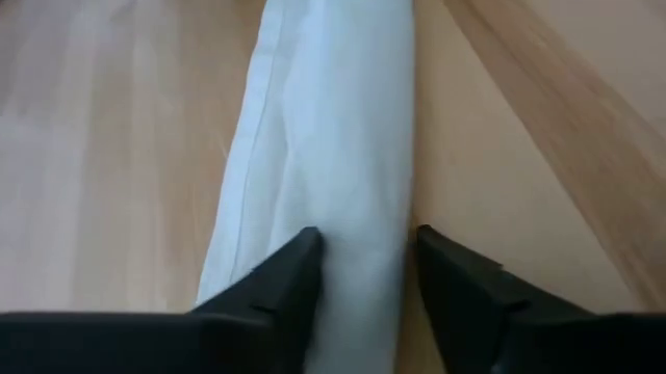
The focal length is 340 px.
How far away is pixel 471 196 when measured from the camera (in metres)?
0.105

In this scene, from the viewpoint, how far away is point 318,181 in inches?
4.93

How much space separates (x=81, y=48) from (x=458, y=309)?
0.348m

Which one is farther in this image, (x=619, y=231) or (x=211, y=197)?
(x=211, y=197)

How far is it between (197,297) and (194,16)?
17.5 centimetres

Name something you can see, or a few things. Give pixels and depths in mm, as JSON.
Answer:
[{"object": "roll", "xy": [333, 156], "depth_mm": 125}]

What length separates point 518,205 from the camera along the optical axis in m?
0.099

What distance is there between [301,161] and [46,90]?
0.955 feet

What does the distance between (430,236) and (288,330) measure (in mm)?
50

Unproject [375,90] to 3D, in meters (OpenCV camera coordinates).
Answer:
(0.015, -0.038, 0.127)

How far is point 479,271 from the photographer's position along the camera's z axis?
7.3 centimetres

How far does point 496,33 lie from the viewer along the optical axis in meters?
0.117

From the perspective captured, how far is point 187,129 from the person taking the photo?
18.2 cm

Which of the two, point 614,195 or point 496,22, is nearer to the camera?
point 614,195

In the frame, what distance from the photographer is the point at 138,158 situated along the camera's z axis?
0.194 metres

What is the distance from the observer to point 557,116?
101 mm

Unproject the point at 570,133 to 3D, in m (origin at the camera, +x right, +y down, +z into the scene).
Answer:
(0.069, -0.017, 0.098)
